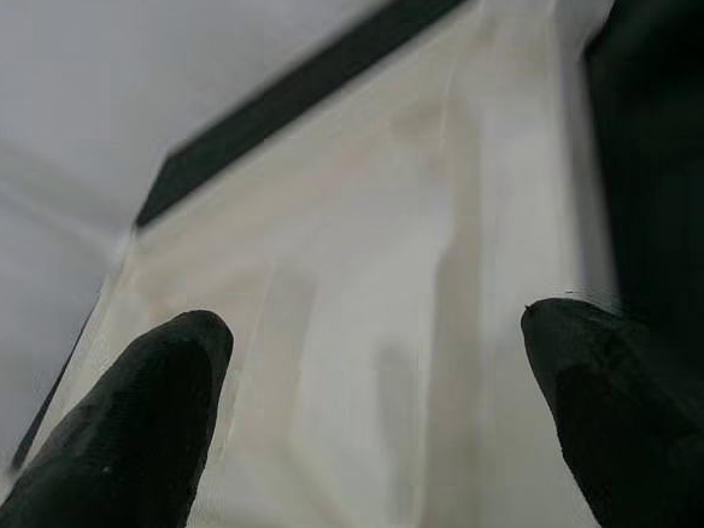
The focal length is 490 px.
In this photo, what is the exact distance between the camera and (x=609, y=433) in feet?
0.235

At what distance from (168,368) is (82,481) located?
0.068 ft

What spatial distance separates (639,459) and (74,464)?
7.3 centimetres

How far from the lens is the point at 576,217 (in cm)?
19.2

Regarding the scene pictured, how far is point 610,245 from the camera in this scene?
20.7 centimetres

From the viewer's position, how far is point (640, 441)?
6.5 centimetres

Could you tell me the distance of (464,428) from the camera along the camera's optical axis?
0.526 ft

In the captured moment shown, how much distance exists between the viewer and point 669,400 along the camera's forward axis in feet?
0.204

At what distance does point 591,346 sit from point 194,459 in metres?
0.066

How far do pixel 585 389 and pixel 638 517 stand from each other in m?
0.018

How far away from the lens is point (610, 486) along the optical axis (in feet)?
0.238

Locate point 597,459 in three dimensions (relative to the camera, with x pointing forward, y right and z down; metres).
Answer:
(0.075, 0.038, 0.030)

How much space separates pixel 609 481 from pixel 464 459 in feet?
0.274

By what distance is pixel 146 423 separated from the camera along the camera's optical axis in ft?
0.211

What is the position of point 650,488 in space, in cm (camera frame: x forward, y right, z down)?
(6.4, 4.0, 3.0)

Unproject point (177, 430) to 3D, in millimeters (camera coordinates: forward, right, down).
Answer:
(71, -26, 25)

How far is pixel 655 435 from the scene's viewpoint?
0.206 ft
